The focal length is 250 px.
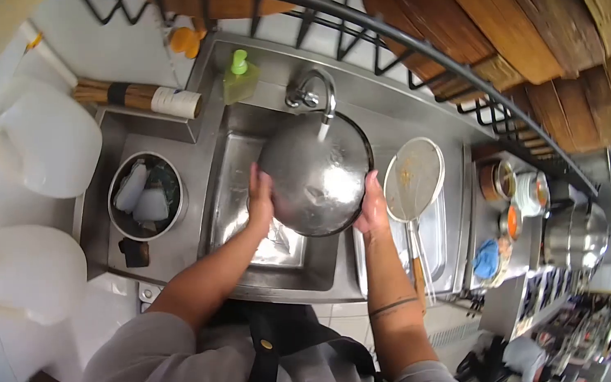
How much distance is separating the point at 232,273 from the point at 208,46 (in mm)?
475

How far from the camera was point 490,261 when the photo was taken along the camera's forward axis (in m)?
0.730

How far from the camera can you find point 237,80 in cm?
54.7

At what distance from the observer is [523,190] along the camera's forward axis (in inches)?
31.85

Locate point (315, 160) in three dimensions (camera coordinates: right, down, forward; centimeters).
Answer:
(2.0, -5.9, 48.7)

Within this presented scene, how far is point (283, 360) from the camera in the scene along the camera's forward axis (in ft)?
0.732

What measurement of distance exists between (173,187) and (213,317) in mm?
308

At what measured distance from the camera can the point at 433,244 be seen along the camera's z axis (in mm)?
758

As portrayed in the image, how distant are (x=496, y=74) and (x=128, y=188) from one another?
0.579 meters

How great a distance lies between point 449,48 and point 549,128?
0.147 metres

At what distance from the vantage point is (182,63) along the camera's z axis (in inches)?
14.97

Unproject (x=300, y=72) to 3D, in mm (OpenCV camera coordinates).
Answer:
(-16, -298, 592)

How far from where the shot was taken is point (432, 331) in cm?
176.0

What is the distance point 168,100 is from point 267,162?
0.259 metres

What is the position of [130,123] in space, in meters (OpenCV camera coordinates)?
(-0.449, -0.167, 0.515)

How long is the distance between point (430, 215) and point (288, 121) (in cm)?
54.8

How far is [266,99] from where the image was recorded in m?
0.651

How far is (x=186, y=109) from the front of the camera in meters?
0.397
